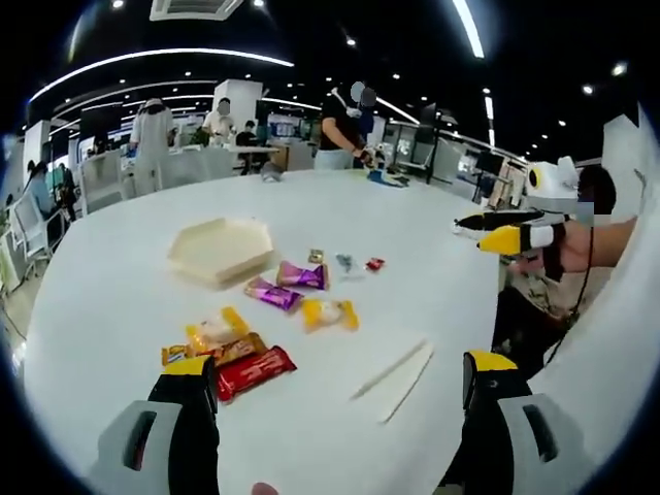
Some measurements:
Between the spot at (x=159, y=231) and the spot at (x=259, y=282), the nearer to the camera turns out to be the spot at (x=259, y=282).
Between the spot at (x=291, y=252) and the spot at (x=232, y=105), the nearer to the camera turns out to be the spot at (x=291, y=252).
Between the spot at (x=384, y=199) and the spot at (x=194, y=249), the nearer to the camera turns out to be the spot at (x=194, y=249).
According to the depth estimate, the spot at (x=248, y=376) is 18.3 centimeters from the camera.
